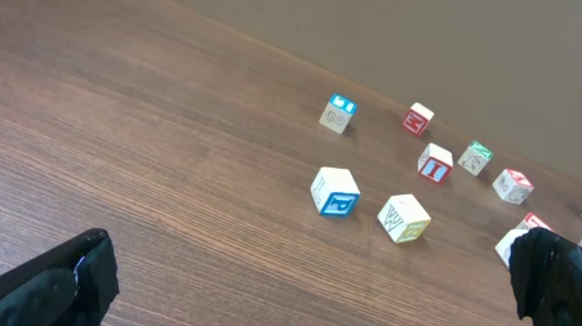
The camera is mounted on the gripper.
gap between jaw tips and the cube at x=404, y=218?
roughly 28.8 centimeters
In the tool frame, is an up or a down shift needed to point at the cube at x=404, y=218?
down
